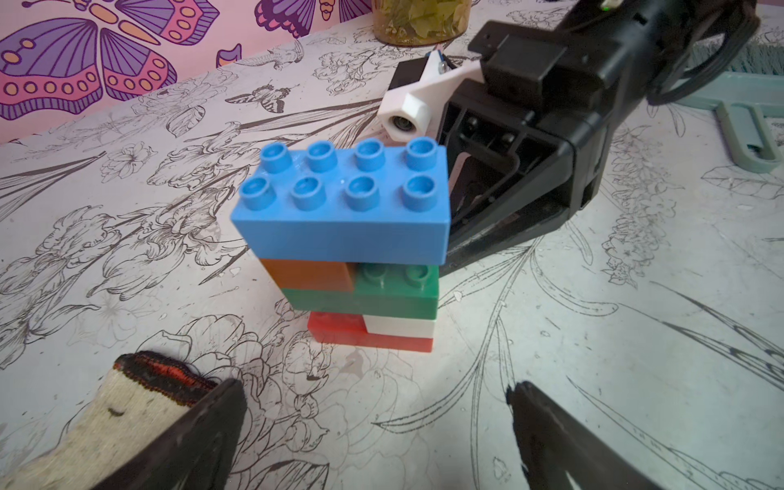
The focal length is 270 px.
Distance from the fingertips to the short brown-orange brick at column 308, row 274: 5cm.
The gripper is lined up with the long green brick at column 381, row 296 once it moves 0cm to the right and 2cm up.
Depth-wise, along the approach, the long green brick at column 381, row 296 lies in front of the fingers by 2cm.
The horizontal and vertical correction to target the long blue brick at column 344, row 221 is 1cm to the left and 6cm up.
